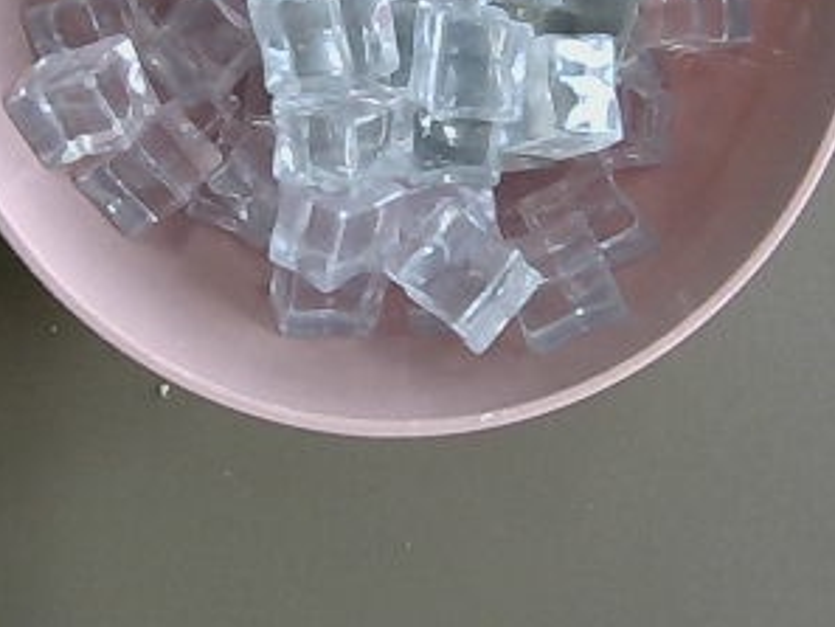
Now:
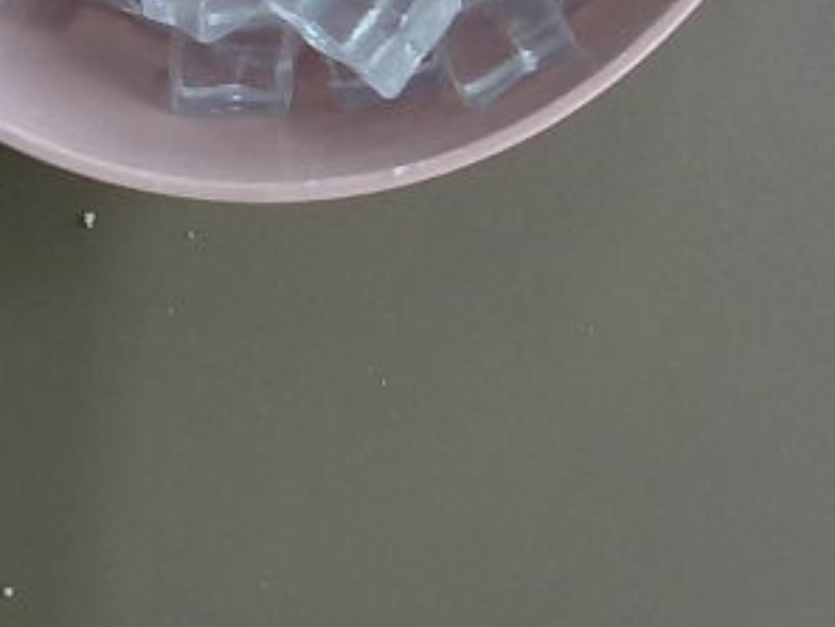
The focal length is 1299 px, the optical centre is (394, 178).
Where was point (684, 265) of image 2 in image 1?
[671, 455]
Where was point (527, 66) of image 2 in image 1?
[583, 323]
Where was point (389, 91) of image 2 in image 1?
[478, 347]
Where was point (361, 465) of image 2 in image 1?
[384, 614]
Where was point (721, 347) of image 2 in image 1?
[697, 525]
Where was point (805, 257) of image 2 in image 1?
[772, 453]
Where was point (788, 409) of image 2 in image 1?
[749, 580]
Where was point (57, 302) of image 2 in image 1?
[130, 460]
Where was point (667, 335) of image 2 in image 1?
[653, 514]
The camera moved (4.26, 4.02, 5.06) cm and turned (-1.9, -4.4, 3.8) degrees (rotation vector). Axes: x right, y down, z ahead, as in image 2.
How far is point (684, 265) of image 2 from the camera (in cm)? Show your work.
In image 1: (671, 455)
Lens distortion: small
With the camera's turn undone = (671, 455) rotated by (1.9, 4.4, -3.8) degrees = (792, 393)
Disparity in y = 393 − 265 = 128 px
Pixels from centre = 393 − 178 = 215 px
Depth = (focal length × move down − pixels from centre × move ahead) ÷ disparity = (1299 × 4.02 − 215 × 5.06) ÷ 128 = (5221.98 − 1087.9) ÷ 128 = 4134.08 ÷ 128 = 32.3 cm
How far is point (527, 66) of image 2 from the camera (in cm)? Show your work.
In image 1: (583, 323)
Lens distortion: small
With the camera's turn undone = (583, 323) rotated by (1.9, 4.4, -3.8) degrees = (693, 265)
Disparity in y = 265 − 66 = 199 px
Pixels from centre = 265 − 178 = 87 px
Depth = (focal length × move down − pixels from centre × move ahead) ÷ disparity = (1299 × 4.02 − 87 × 5.06) ÷ 199 = (5221.98 − 440.22) ÷ 199 = 4781.76 ÷ 199 = 24.0 cm
